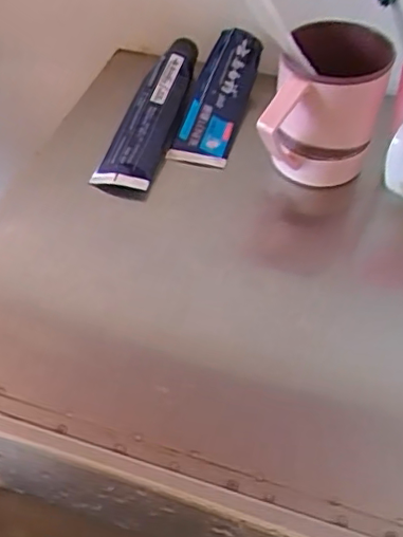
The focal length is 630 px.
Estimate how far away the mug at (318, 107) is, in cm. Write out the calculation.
Edges: (352, 21), (296, 183)
Physical size ≈ 13.1 cm
Apparent size = √((352 − 296)² + (183 − 21)²) = 171 px
Depth = focal length × physical size ÷ apparent size = 630 × 13.1 ÷ 171 = 48.3 cm
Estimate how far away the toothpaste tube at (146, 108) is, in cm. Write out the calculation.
Edges: (193, 41), (115, 186)
Physical size ≈ 14.8 cm
Apparent size = √((193 − 115)² + (186 − 41)²) = 165 px
Depth = focal length × physical size ÷ apparent size = 630 × 14.8 ÷ 165 = 56.5 cm
